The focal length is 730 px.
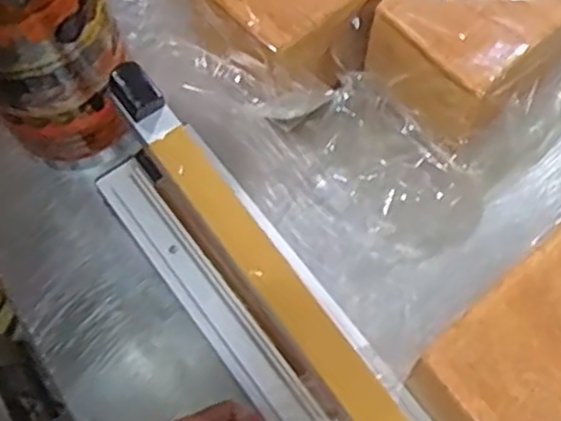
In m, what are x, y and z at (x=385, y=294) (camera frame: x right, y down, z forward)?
(0.092, 0.071, 0.642)

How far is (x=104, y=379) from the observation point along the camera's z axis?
0.63 metres

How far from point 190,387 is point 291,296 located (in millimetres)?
137

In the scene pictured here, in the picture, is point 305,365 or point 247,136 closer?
point 305,365

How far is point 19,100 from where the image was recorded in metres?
0.57

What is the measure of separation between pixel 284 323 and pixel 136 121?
0.19 meters

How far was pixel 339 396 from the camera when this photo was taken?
0.57 metres

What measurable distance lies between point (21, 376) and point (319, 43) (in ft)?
2.35

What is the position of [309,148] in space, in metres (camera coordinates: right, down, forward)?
(0.028, -0.060, 0.690)

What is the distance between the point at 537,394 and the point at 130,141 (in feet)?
1.35

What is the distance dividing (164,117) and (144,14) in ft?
0.65

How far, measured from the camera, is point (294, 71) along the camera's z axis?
62.6cm

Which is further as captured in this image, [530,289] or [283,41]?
[283,41]

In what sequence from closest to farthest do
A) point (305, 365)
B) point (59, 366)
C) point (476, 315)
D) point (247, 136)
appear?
point (476, 315) → point (305, 365) → point (59, 366) → point (247, 136)

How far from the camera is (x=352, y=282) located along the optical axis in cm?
64.5

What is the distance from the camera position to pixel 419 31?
0.61m

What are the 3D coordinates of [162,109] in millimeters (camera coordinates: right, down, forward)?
(-85, -74, 525)

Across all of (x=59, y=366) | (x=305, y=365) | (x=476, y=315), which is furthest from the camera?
(x=59, y=366)

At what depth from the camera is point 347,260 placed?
0.65m

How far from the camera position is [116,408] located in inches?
24.84

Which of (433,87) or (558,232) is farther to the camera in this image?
(433,87)

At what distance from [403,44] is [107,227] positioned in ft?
1.01

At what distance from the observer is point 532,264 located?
0.52 metres
